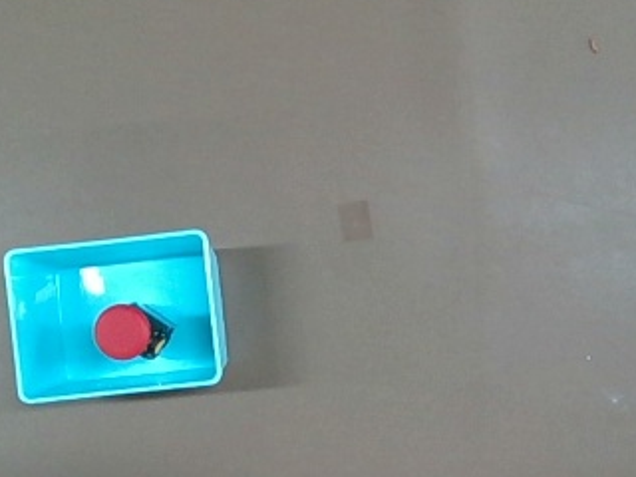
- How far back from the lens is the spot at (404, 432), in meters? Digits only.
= 0.586
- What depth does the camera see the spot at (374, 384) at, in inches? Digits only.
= 23.3
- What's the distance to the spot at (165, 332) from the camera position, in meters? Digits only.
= 0.569
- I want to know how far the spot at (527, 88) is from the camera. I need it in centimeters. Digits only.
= 60.8
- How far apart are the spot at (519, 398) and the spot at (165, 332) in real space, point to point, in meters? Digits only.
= 0.275
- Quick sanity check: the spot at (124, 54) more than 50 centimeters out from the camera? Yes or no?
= yes
